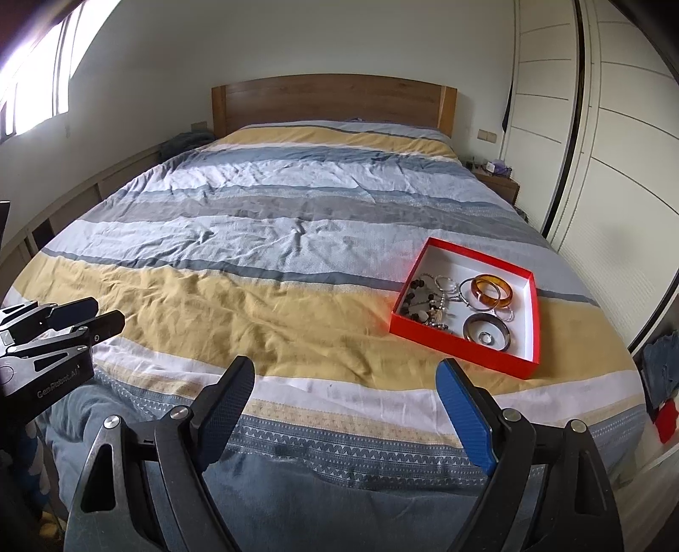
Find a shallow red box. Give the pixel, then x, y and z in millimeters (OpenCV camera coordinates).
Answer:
(454, 340), at (129, 60, 286)

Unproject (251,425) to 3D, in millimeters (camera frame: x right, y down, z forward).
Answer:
(-89, 127, 211)

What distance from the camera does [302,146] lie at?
1226 mm

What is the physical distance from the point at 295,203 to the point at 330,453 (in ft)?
1.88

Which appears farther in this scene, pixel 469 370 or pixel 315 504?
pixel 469 370

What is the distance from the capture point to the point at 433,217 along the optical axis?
592 mm

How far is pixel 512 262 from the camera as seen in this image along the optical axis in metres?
0.46

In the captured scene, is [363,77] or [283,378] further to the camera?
[363,77]

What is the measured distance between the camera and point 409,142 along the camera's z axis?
134.0 cm

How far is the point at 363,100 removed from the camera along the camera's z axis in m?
1.50

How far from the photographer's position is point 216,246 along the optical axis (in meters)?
0.46

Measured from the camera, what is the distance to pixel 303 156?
105.2 cm

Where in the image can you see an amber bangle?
[493, 291]

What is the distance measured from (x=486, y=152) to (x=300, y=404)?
225.2 cm

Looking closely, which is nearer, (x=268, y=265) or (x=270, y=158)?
(x=268, y=265)

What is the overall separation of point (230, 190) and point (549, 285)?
0.88m

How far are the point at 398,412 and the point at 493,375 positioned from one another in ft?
0.44

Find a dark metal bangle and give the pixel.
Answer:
(486, 332)

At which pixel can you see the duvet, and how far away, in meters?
[238,306], 0.354 meters

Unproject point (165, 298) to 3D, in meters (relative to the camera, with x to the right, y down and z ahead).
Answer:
(-0.281, 0.014, 0.339)

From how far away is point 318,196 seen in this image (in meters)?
0.67
